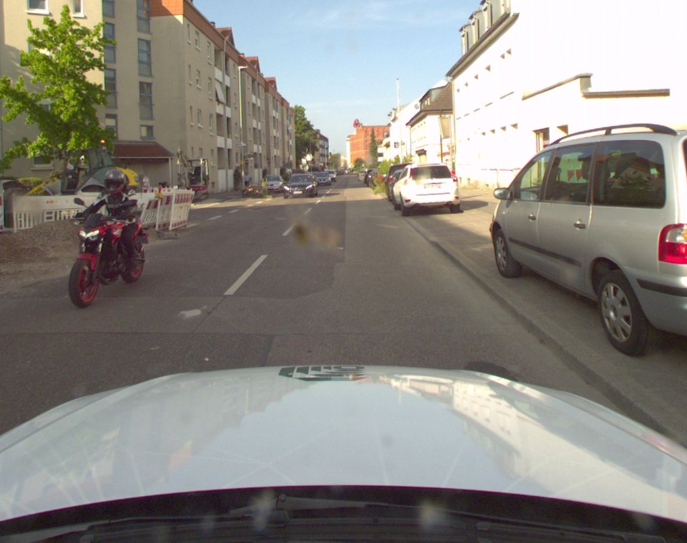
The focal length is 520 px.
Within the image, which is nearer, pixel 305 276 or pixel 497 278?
pixel 497 278

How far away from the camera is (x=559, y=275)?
5298 mm

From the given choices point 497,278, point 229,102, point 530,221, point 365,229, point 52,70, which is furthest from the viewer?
point 229,102

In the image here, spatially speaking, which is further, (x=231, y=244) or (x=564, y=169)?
(x=231, y=244)

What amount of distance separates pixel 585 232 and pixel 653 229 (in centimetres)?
90

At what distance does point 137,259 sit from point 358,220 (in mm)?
9333

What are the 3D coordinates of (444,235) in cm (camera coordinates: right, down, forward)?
(225, -83, 1189)

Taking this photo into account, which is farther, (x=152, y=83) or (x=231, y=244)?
(x=152, y=83)

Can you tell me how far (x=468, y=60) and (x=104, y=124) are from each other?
69.6 feet

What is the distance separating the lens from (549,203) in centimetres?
513

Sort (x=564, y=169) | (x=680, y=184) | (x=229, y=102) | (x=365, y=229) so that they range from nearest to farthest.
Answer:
(x=680, y=184) → (x=564, y=169) → (x=365, y=229) → (x=229, y=102)

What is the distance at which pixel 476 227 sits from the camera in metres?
12.5

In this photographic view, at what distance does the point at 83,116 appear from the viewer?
24362 millimetres

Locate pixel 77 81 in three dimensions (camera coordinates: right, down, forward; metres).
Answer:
(-12.91, -8.94, 23.52)

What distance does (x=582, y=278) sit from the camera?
481cm

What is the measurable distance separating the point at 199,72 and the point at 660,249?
36950 mm

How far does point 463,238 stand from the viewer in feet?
34.8

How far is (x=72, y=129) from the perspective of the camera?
2368 cm

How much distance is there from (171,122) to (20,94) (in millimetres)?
12042

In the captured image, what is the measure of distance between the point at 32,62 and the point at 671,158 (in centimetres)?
2832

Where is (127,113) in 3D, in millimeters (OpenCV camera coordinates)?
(-13475, -9622, 30826)

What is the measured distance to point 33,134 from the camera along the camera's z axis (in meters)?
26.1

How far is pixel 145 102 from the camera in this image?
32.8m
